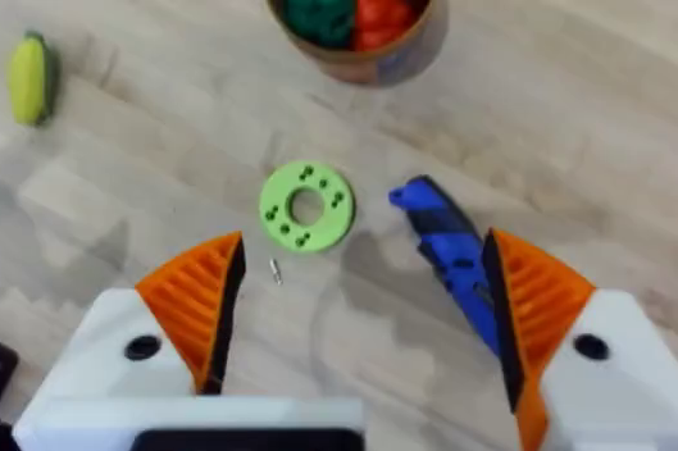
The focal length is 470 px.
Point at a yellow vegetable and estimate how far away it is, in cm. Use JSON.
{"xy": [28, 77], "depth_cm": 45.7}
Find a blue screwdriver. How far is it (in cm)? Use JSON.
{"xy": [453, 250], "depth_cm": 41.0}
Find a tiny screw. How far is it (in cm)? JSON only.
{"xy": [276, 272], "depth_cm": 46.3}
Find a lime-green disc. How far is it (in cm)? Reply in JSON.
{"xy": [308, 206], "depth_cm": 46.0}
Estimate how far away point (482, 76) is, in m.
0.45
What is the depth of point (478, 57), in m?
0.45
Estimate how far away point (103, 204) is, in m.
0.48
